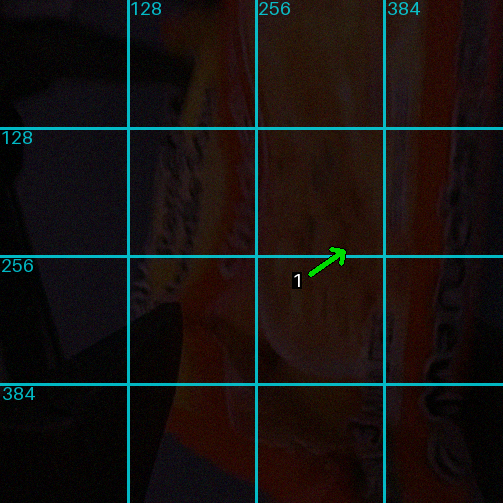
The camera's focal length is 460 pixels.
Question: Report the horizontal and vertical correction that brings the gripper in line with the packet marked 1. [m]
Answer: 0.004 meters to the right, 0.025 meters up

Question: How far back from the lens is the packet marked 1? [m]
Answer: 0.087 meters

